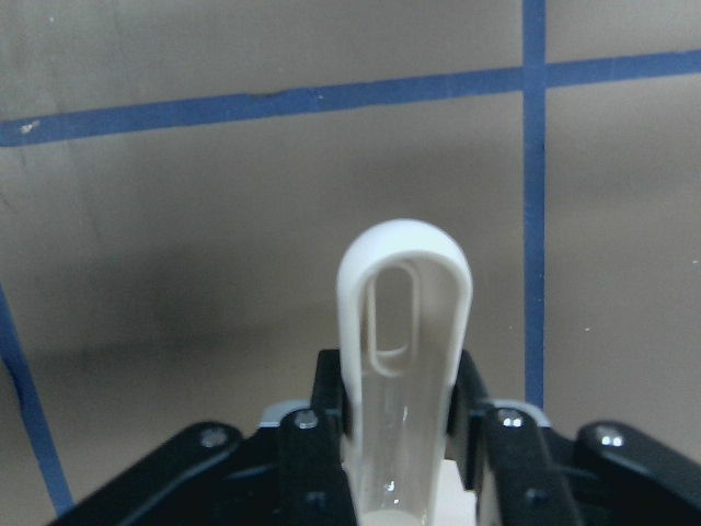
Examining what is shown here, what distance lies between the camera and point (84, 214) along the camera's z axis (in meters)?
0.20

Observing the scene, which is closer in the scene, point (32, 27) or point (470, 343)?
point (32, 27)

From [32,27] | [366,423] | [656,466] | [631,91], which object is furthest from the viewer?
[631,91]

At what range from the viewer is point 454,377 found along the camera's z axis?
136 millimetres

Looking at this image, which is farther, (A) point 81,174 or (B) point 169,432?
(B) point 169,432

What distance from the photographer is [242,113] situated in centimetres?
20.2

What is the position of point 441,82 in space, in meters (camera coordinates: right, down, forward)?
(0.035, -0.073, 0.207)

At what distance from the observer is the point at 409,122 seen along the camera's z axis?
20.9 cm

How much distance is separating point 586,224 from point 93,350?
0.22m

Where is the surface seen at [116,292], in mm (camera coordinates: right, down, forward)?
(-101, 13, 214)

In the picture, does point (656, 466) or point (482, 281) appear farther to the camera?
point (482, 281)

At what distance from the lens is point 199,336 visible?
8.75 inches

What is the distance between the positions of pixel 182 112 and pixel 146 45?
0.091 feet

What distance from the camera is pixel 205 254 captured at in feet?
0.70

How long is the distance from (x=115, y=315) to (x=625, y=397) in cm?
24.4

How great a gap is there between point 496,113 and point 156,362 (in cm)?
18.2

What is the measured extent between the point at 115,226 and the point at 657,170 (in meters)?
0.23

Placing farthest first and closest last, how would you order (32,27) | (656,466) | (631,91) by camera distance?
(631,91) > (32,27) > (656,466)

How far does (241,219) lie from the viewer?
0.21 m

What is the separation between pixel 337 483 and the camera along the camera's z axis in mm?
85

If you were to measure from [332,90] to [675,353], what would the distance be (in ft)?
0.68

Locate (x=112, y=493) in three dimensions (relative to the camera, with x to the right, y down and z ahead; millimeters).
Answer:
(-41, 39, 85)

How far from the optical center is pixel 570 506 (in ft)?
0.26
